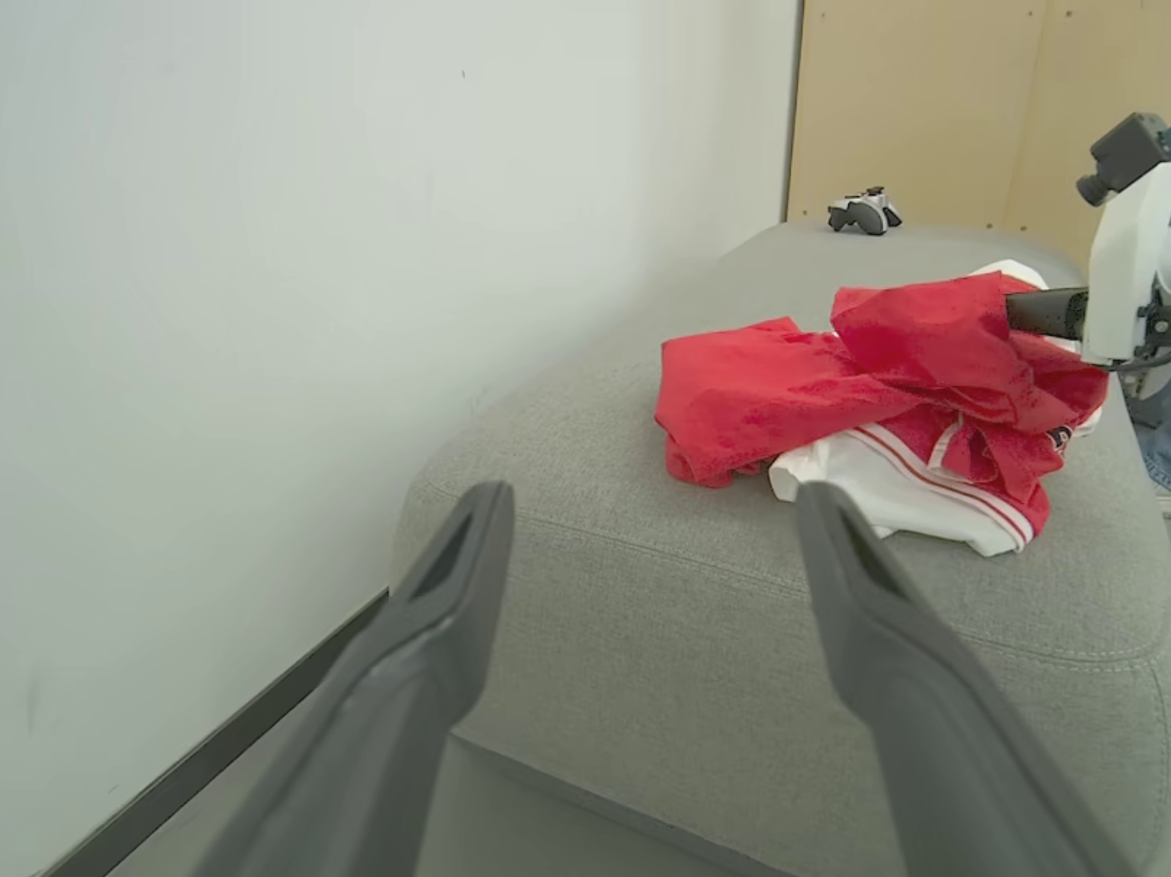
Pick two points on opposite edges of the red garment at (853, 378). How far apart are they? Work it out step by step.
Real span ≈ 29.4 cm
Opposite edges: (663, 356), (1097, 408)
Apparent span = √((1097 - 663)² + (408 - 356)²) = 437 px
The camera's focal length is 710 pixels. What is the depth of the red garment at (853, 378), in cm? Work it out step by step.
Distance = focal length × real span / apparent span = 710 × 29.4 / 437 = 47.8 cm
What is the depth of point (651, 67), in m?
1.269
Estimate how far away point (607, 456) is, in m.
0.545
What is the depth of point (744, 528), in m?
0.479
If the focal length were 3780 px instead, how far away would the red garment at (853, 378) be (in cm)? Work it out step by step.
Distance = focal length × real span / apparent span = 3780 × 29.4 / 437 = 254.3 cm
